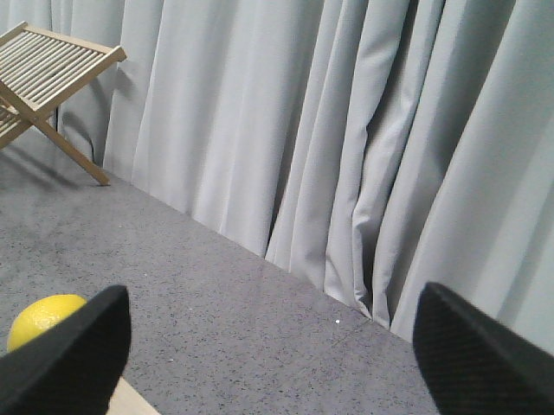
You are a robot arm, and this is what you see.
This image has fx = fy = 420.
What's the forward offset of the lemon @ x=45, y=313 from the fingertips along the tool axis, in m?
=> 0.19 metres
Exercise: find the lateral displacement from the fingertips to the lemon @ x=45, y=313. (Unit: m)
=> left: 0.19 metres
